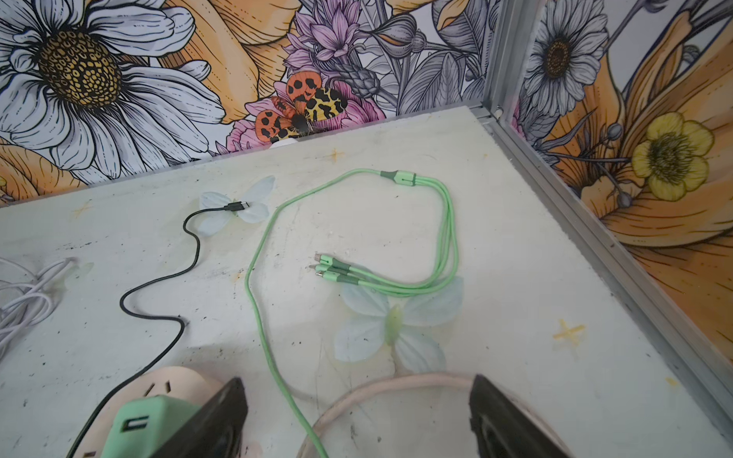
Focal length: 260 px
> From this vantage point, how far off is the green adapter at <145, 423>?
around 11.6 centimetres
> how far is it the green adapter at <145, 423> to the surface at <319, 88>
around 40.1 centimetres
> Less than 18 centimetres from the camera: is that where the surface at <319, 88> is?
no
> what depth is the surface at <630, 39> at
around 24.9 centimetres
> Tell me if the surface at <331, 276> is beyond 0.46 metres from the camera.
no
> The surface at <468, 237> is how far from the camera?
around 25.0 centimetres
